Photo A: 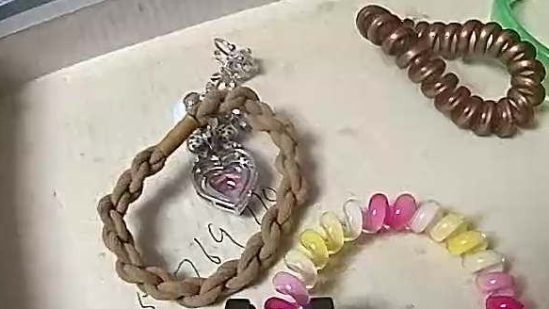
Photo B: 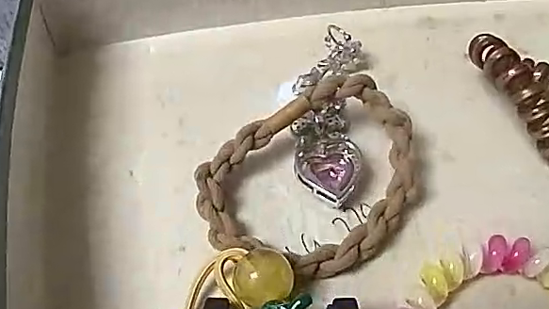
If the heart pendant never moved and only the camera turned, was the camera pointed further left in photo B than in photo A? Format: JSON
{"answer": "yes"}

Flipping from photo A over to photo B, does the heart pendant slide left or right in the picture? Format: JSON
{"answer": "right"}

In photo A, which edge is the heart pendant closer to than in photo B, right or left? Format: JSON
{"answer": "left"}

